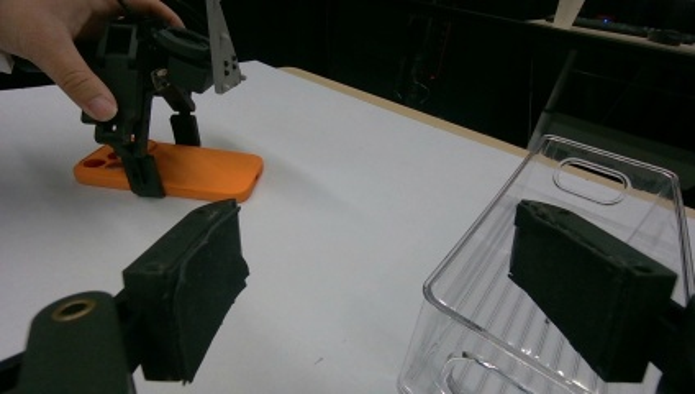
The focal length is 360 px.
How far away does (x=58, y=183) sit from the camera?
0.300 meters

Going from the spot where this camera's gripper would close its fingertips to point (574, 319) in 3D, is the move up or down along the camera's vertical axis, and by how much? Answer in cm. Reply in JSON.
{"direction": "down", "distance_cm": 2.0}

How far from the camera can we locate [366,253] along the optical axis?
0.272 metres

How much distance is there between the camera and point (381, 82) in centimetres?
178.5

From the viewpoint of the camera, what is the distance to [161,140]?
384 millimetres

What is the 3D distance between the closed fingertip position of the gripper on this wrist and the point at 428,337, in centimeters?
7.7

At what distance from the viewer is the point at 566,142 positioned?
31.3 centimetres

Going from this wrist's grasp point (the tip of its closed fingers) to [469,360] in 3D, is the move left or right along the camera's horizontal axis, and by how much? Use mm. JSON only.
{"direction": "right", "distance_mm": 39}

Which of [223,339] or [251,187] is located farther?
[251,187]

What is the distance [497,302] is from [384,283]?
7.8 centimetres

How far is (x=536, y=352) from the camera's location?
213mm

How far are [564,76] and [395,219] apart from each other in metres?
1.460

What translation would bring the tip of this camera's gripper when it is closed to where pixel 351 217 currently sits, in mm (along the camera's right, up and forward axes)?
(-5, -12, 196)

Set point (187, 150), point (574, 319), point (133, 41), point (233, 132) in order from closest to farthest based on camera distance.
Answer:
1. point (574, 319)
2. point (133, 41)
3. point (187, 150)
4. point (233, 132)

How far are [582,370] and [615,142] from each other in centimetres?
159.2

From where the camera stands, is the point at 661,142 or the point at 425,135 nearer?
the point at 425,135

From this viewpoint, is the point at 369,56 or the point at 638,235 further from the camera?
the point at 369,56

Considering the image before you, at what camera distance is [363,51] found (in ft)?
5.772

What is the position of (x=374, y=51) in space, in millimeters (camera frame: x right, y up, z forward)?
(133, 702, 1728)

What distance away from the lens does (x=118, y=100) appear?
0.251m

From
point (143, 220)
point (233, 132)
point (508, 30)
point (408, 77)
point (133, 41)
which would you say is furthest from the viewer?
point (408, 77)

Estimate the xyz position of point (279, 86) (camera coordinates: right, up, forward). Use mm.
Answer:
(-111, 180, 584)

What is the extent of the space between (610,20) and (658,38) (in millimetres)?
406

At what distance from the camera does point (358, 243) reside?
0.921ft

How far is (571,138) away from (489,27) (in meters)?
0.771

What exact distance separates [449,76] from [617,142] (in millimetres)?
880

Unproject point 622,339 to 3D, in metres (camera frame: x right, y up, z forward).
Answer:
(0.051, -0.027, 0.066)
